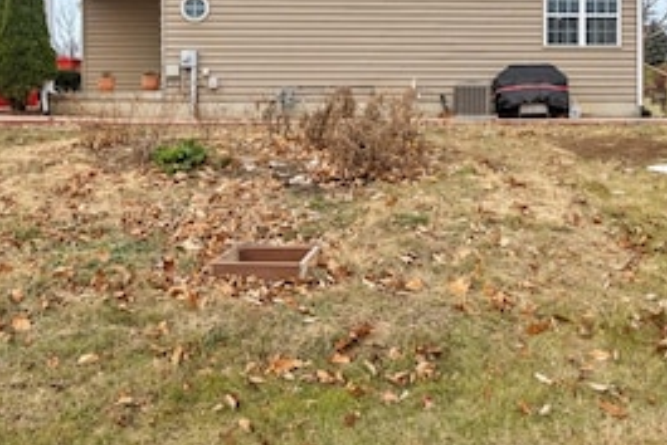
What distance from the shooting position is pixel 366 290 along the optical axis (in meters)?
5.41

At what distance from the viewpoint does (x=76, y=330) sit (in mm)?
4919

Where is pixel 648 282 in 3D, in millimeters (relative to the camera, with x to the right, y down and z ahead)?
(2376, 427, 5675)

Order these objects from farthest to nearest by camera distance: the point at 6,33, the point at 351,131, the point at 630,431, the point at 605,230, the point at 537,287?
the point at 6,33
the point at 351,131
the point at 605,230
the point at 537,287
the point at 630,431

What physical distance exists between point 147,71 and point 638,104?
39.7 feet

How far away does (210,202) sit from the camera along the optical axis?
7.30 meters

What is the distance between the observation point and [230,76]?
16736 mm

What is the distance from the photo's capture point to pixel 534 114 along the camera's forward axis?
16.1 m

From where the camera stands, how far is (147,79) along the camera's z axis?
17883 mm

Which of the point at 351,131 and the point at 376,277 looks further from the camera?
the point at 351,131

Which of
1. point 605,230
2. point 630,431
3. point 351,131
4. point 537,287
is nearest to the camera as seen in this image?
point 630,431

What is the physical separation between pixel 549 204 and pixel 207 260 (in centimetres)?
347

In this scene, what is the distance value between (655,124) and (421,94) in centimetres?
514

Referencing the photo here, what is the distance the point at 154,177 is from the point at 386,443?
5017 millimetres

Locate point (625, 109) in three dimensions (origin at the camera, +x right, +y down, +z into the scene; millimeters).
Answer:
(6897, -2701, 17112)

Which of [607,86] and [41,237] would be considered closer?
[41,237]

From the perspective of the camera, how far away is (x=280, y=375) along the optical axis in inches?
174

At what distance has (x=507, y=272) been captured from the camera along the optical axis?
18.8ft

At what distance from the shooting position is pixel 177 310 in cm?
513

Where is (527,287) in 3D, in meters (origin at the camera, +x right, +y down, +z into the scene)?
(1.41, 0.44, 5.49)

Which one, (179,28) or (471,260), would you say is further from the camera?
(179,28)

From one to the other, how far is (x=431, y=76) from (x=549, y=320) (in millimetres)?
12625

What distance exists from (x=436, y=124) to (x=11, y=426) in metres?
9.92
